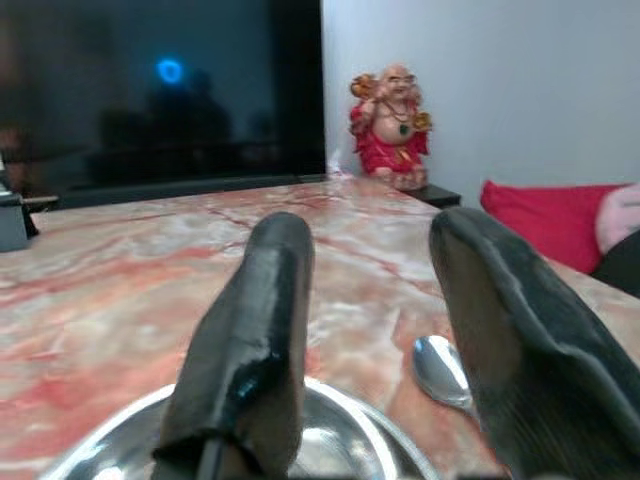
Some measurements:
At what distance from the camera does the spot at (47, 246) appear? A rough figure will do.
Roughly 61 cm
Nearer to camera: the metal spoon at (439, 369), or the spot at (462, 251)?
The spot at (462, 251)
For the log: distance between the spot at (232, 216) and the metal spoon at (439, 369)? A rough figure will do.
Roughly 51 cm
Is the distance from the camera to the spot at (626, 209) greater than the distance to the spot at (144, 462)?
Yes
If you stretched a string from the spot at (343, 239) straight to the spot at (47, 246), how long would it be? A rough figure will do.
Roughly 45 cm
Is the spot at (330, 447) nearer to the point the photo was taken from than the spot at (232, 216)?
Yes
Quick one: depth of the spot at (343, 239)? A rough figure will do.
Roughly 58 cm
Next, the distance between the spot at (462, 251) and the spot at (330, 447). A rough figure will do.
Roughly 16 cm
